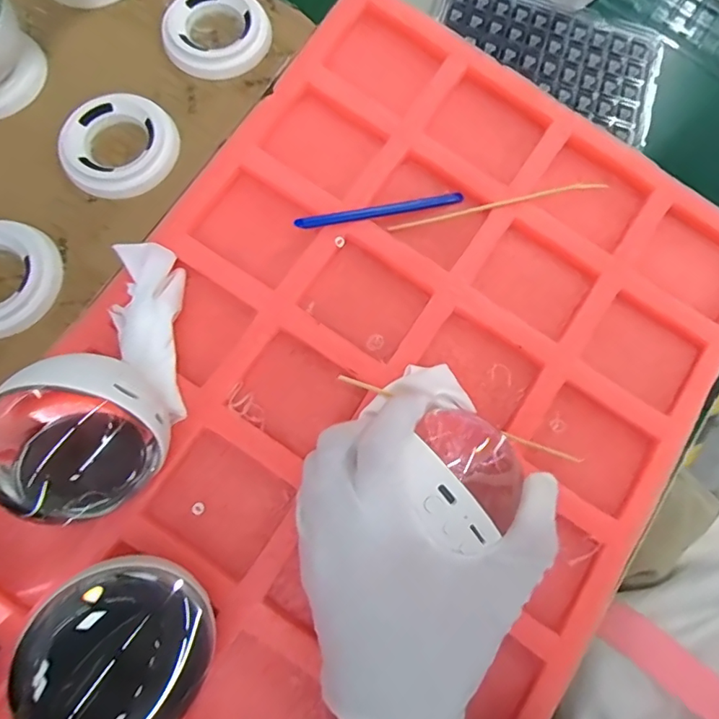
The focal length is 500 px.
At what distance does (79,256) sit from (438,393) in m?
0.236

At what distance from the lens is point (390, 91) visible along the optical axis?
313 mm

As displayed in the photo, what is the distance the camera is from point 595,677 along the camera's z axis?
0.350 metres

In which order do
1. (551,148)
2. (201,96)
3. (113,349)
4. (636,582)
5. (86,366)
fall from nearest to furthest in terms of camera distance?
(86,366) < (113,349) < (551,148) < (201,96) < (636,582)

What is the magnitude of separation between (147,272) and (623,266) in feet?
0.938

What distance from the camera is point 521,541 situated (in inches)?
8.50

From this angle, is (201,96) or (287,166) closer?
(287,166)

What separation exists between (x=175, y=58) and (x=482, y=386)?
29.9 cm

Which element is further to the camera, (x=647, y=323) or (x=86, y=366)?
(x=647, y=323)

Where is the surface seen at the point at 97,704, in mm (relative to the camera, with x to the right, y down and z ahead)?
(-103, 137, 207)

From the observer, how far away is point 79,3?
0.350m

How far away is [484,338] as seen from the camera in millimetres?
302

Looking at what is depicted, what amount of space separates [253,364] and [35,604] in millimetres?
161

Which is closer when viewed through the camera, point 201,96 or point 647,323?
point 647,323

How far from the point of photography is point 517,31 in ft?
1.157

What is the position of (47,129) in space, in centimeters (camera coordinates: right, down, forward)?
(-20.5, -15.2, 33.5)

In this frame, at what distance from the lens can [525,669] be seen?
0.858ft

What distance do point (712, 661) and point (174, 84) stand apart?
54.7cm

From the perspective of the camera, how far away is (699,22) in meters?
0.370

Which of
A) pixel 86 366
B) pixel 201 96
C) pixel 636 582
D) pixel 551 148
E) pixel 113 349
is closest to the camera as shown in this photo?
pixel 86 366

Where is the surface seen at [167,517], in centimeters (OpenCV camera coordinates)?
(-10.4, 8.5, 27.9)

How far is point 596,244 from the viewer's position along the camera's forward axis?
303 mm

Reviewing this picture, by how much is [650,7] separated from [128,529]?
20.39 inches
